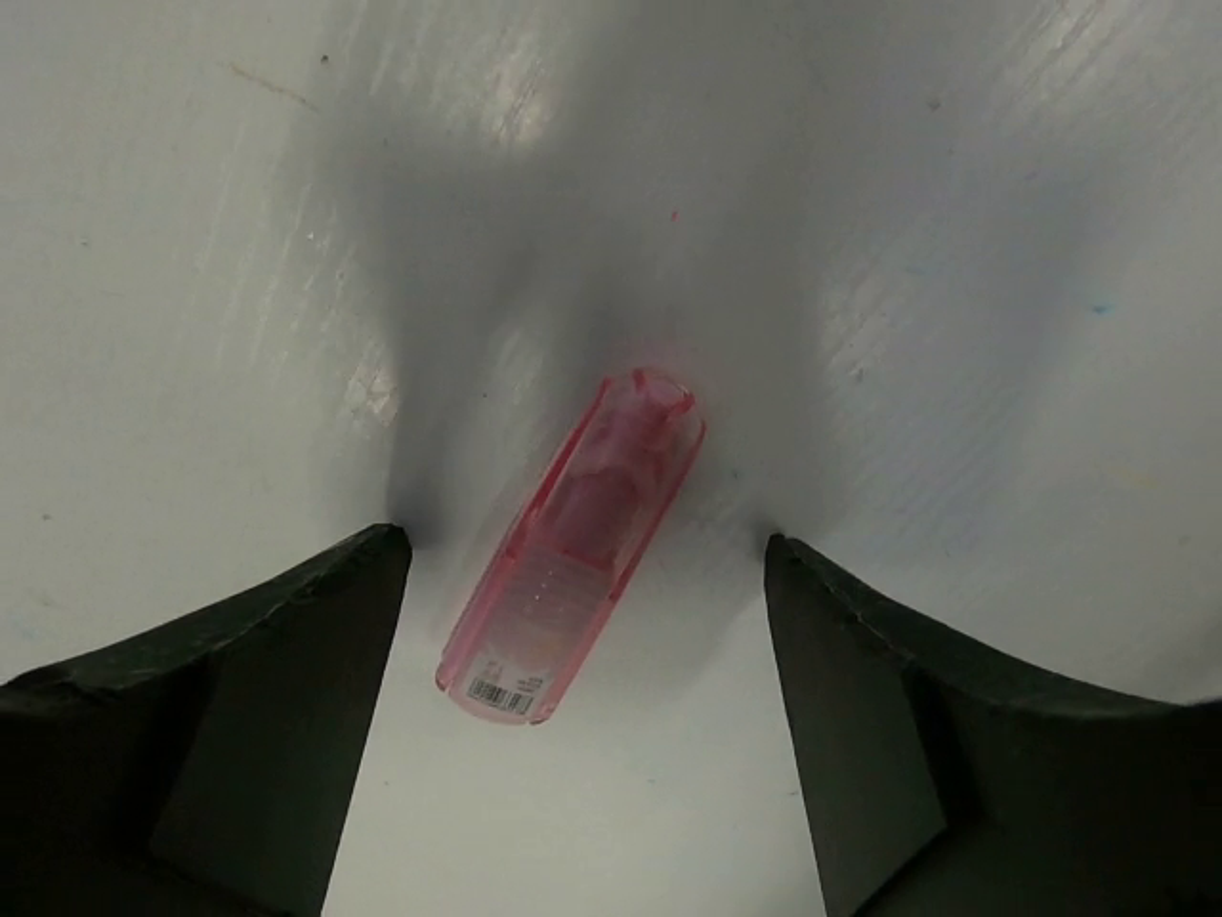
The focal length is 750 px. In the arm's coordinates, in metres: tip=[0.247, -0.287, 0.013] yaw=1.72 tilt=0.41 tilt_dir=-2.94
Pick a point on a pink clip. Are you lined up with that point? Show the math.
Pink clip: pixel (573, 566)
Going straight down, the gripper lands at: (580, 549)
Offset right in the picture ~ -0.001 m
Offset up in the picture ~ 0.001 m
Picture right, in the arm's axes = (cos(yaw), sin(yaw)) = (cos(1.72), sin(1.72)) = (-0.149, 0.989)
Picture up, in the arm's axes = (-sin(yaw), cos(yaw)) = (-0.989, -0.149)
Move = offset right * picture right + offset up * picture up = -0.001 * (-0.149, 0.989) + 0.001 * (-0.989, -0.149) = (-0.001, -0.001) m
Target = tip + move = (0.247, -0.287) + (-0.001, -0.001) = (0.246, -0.288) m
Distance to move = sqrt((-0.001)**2 + (-0.001)**2) = 0.001 m
Lined up (within 0.02 m)? 0.001 < 0.02, so yes
